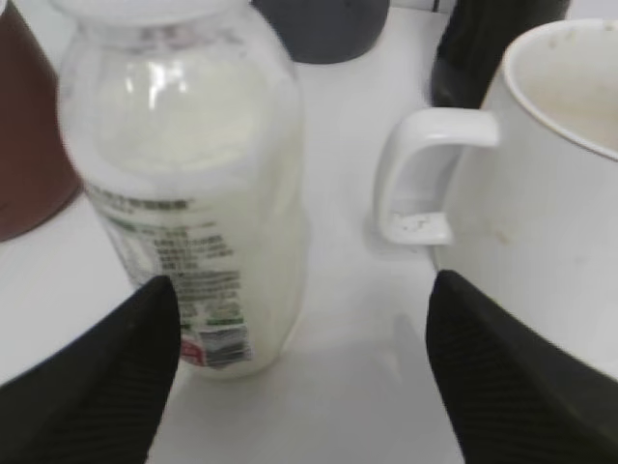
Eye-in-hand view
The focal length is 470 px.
To push the white mug @ 526,226 out of the shot without it ever being centred, should the camera turn left or right?
Answer:
left
Would lifting the bottle @ 484,26 straight up in the picture leave it on the right side of the image?
Answer:
yes
In a 1x2 grid whose cells are indexed by decreasing x, which cell contains the bottle @ 484,26, column 1 or column 0?
Answer:
column 0
